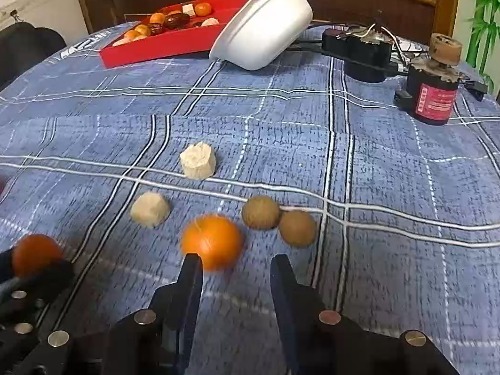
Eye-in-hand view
> The pale cylindrical chunk at (150, 209) and the white bowl at (273, 18): which of them is farther from the lens?
The white bowl
> Work out how far the round brown fruit at (260, 213) is from the blue checked cloth at (443, 235).
12.5 cm
> To grasp the round brown fruit at (260, 213), what opening width is needed?
2.3 cm
> Give me the range from the camera to the round brown fruit at (260, 213).
16.6 cm
> Is the pale cylindrical chunk at (150, 209)'s width under 1.4 cm?
No
> Report the point-to-point distance between the pale cylindrical chunk at (150, 209) and the white bowl at (273, 18).
21.5 cm
